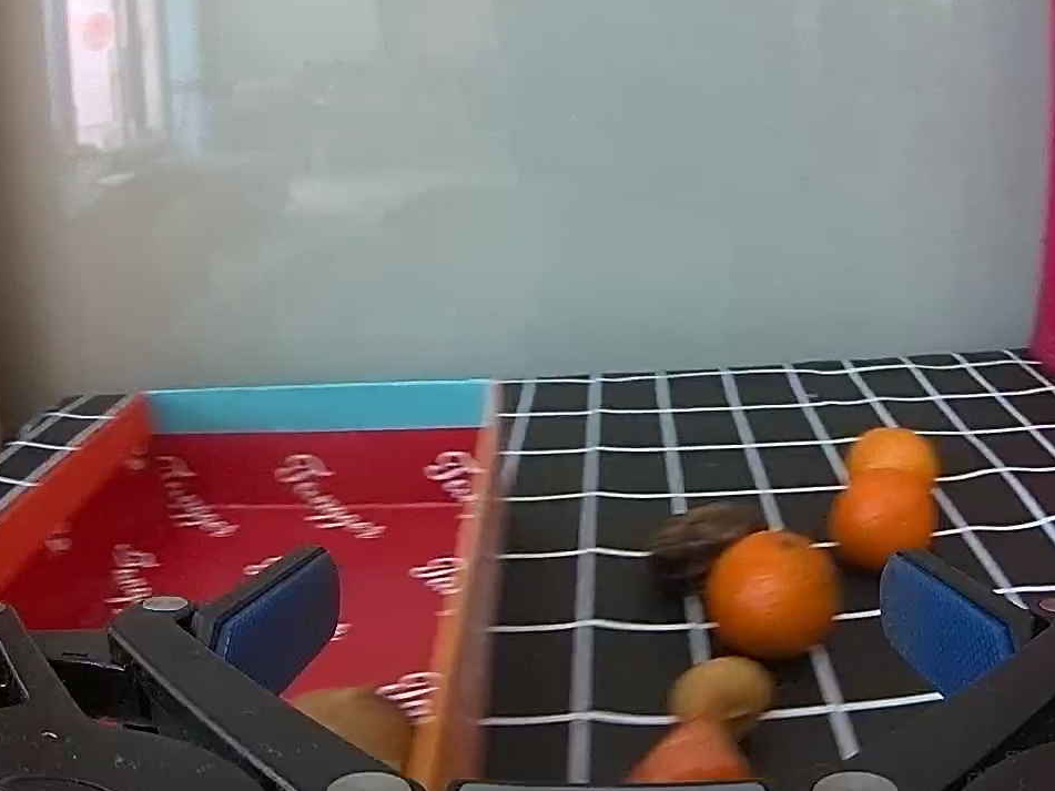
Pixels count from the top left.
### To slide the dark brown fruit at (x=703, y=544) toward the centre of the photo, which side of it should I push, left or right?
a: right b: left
a: right

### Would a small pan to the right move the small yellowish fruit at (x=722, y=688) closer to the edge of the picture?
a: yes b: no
b: no

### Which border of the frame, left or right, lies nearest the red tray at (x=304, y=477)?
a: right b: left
b: left

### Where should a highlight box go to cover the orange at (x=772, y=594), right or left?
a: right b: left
a: right

